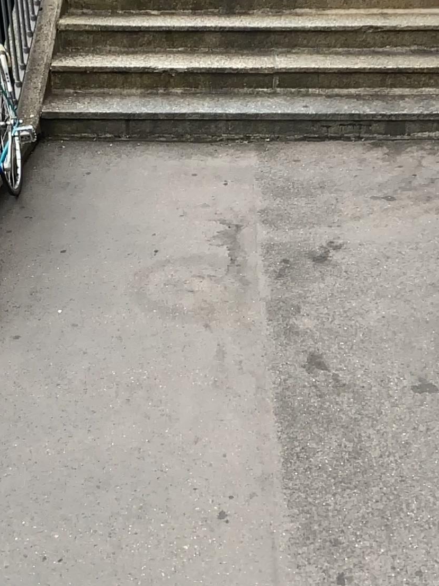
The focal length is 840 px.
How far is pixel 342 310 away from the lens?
3027 millimetres

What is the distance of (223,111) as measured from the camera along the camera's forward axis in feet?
15.5

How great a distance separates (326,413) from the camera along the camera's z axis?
2520mm

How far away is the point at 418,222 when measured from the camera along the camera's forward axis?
3.65m

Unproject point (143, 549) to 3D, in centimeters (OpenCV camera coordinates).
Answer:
(-18, 61, 208)

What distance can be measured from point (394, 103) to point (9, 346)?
2.91 m

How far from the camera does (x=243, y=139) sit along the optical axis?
4.61 meters

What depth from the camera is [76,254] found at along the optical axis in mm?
3434

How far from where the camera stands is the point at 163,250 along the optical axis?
347cm

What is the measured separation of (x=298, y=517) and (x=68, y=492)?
1.94 ft

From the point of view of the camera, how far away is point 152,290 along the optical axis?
318cm

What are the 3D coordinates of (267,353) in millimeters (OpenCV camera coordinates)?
(156, 198, 2799)

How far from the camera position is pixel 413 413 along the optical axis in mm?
2511

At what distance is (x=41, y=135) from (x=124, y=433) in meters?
2.74

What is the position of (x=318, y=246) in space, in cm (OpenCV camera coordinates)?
(41, -19, 347)
